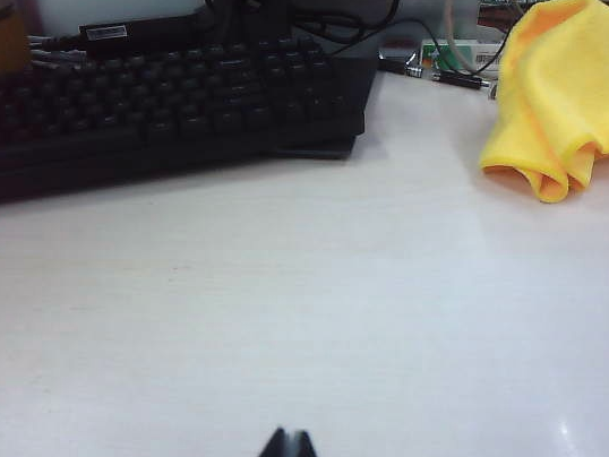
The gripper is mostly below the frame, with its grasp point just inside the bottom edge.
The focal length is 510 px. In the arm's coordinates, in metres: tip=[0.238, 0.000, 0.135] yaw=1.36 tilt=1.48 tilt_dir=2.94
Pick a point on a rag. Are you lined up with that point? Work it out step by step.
Rag: pixel (585, 92)
Where the gripper would land if lowered vertically: below the image
Offset right in the image: about 0.181 m
Offset up in the image: about 0.313 m
Image right, in the arm's axes = (cos(yaw), sin(yaw)) = (cos(1.36), sin(1.36)) = (0.209, 0.978)
Image up, in the arm's axes = (-sin(yaw), cos(yaw)) = (-0.978, 0.209)
Move = offset right * image right + offset up * image up = 0.181 * (0.209, 0.978) + 0.313 * (-0.978, 0.209) = (-0.268, 0.242) m
Target = tip + move = (0.238, 0.000) + (-0.268, 0.242) = (-0.030, 0.242) m
Length of the move = sqrt((-0.268)^2 + 0.242^2) = 0.361 m
Lined up (within 0.02 m)? 0.361 >= 0.02, so no
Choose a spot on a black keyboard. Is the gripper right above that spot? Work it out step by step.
Black keyboard: pixel (139, 108)
Where the gripper would land if lowered vertically: below the image
Offset right in the image: about -0.150 m
Offset up in the image: about 0.321 m
Image right, in the arm's axes = (cos(yaw), sin(yaw)) = (cos(1.36), sin(1.36)) = (0.209, 0.978)
Image up, in the arm's axes = (-sin(yaw), cos(yaw)) = (-0.978, 0.209)
Move = offset right * image right + offset up * image up = -0.150 * (0.209, 0.978) + 0.321 * (-0.978, 0.209) = (-0.345, -0.080) m
Target = tip + move = (0.238, 0.000) + (-0.345, -0.080) = (-0.107, -0.080) m
Length of the move = sqrt((-0.345)^2 + (-0.080)^2) = 0.354 m
Lined up (within 0.02 m)? 0.354 >= 0.02, so no
